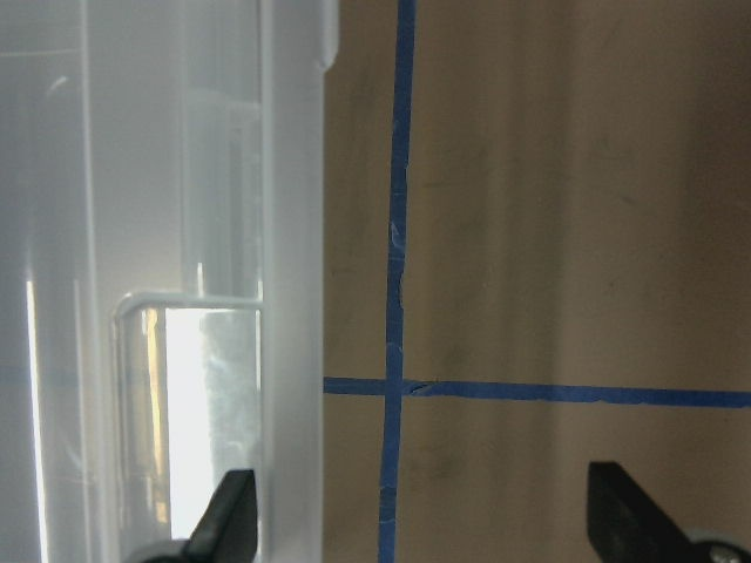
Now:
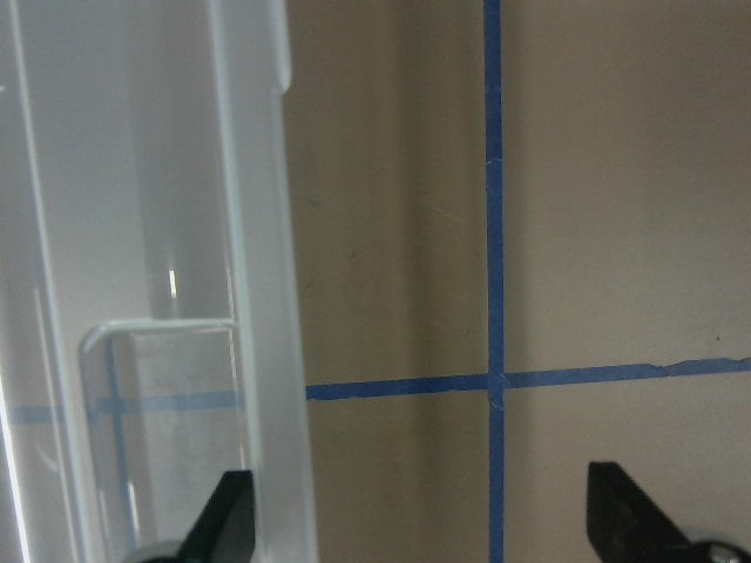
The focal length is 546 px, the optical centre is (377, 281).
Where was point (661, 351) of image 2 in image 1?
out of view
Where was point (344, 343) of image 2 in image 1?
[640, 346]
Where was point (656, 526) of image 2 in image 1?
on the gripper
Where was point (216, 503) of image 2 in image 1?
on the gripper
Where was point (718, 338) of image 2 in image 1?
out of view
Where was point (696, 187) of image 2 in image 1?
out of view
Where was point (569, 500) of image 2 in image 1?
out of view
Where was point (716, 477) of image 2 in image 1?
out of view
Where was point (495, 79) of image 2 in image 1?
out of view
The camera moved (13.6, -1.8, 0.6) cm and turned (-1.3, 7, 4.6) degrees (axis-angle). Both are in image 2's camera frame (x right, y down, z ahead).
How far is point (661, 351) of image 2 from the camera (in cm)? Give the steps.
In image 1: out of view, so can't triangulate
Estimated depth ≈ 35.3 cm
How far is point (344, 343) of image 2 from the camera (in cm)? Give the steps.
In image 1: (640, 346)
Lens distortion: small
With the camera's turn undone = (640, 346) rotated by (1.3, -7, -4.6) degrees = (565, 313)
Shift in x = 565 - 344 = 221 px
Pixels from centre = 565 - 377 = 188 px
Depth = (focal length · move right - pixels from centre · move ahead) / shift = (546 · 13.6 - 188 · 0.6) / 221 = (7425.6 - 112.8) / 221 = 7312.8 / 221 = 33.1 cm
